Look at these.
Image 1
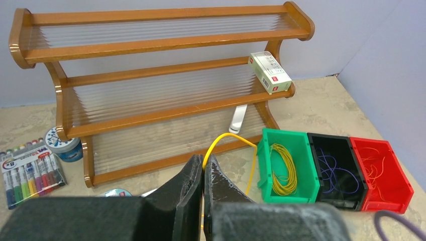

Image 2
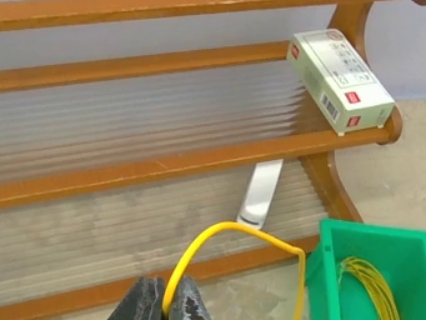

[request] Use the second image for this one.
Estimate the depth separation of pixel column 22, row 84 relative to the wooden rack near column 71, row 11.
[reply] Around 13.4 cm.
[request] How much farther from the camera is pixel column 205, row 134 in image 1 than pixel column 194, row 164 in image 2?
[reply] 14.1 cm.
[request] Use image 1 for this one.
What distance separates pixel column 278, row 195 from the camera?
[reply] Around 50.8 cm.
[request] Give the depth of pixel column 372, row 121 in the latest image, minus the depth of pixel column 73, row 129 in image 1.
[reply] 14.1 cm.
